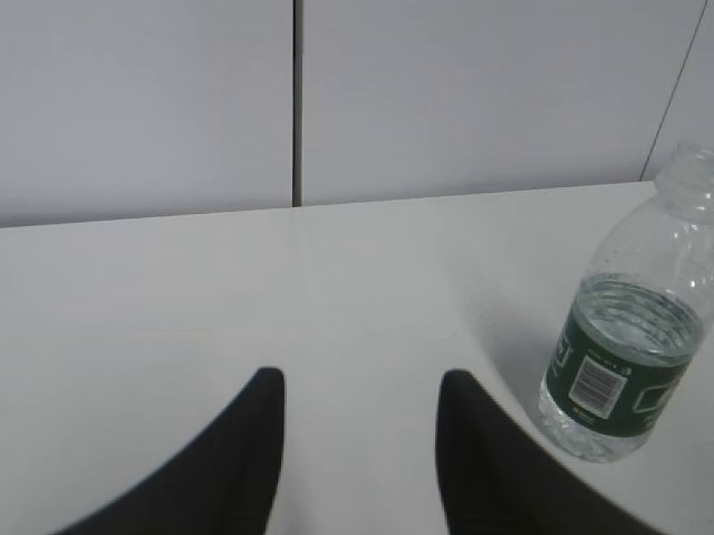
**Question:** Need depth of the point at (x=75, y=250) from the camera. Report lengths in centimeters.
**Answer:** 43.1cm

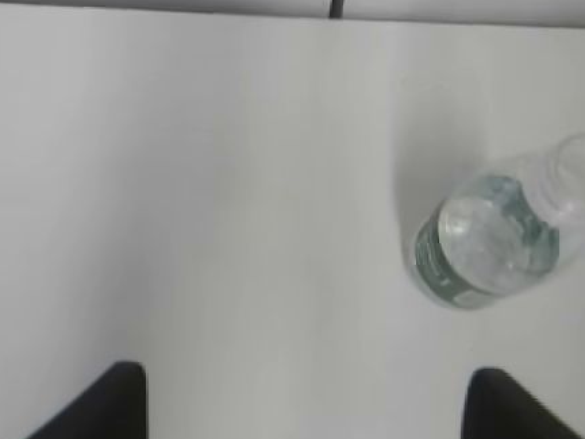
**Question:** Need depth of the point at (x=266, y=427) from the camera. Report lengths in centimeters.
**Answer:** 36.5cm

